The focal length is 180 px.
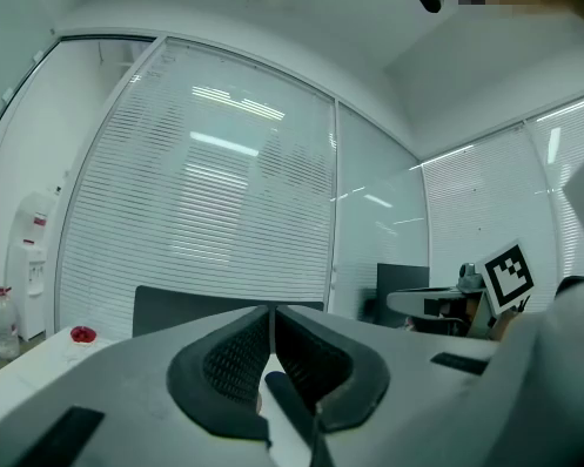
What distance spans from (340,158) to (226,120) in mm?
695

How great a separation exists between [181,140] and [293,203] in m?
0.59

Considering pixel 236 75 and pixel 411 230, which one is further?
pixel 411 230

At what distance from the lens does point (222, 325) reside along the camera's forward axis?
0.266ft

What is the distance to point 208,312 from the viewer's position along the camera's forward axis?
1.901 feet

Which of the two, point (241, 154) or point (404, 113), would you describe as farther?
point (404, 113)

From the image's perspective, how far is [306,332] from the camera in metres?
0.08

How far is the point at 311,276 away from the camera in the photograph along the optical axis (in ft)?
2.84

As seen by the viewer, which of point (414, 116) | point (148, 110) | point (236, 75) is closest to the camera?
point (148, 110)

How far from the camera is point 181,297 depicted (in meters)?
0.54

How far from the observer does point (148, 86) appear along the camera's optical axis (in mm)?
515

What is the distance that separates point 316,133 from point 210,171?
0.68 metres

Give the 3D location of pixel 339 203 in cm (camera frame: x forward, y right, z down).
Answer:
(98.8, 26.6, -16.6)

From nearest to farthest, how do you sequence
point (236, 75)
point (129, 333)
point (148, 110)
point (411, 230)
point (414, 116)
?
point (129, 333) → point (148, 110) → point (236, 75) → point (411, 230) → point (414, 116)

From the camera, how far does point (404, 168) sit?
4.839ft

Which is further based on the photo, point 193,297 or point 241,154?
point 241,154

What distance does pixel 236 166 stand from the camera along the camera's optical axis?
2.373 feet

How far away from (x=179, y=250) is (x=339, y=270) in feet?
2.53

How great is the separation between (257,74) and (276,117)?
1.150 ft

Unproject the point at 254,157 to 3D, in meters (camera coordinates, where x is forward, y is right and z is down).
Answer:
(0.769, -0.170, -0.355)

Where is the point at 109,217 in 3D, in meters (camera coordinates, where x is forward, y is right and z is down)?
(0.453, -0.664, -0.047)

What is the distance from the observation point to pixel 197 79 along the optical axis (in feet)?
2.11

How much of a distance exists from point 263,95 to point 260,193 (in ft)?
1.97
